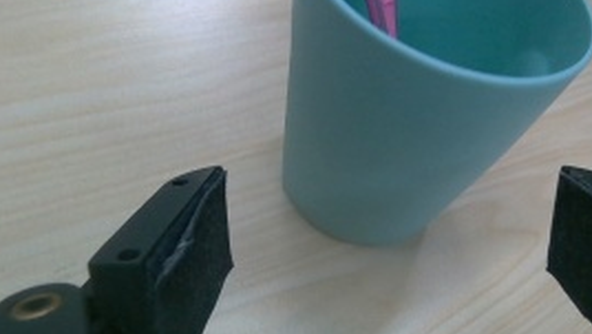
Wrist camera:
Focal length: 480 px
**Question:** In terms of depth, which comes first from the camera: point <579, 67> or point <184, 102>?
**Answer:** point <579, 67>

**Question:** Looking at this photo, what's the depth of the cup at <416, 87>? No need to be exact. Say it as you would aloud.
**Answer:** eleven centimetres

**Question:** How far does point <502, 69> lie from the point of view of this shot? No need to be exact. Say it as you would aloud.
**Answer:** seventeen centimetres

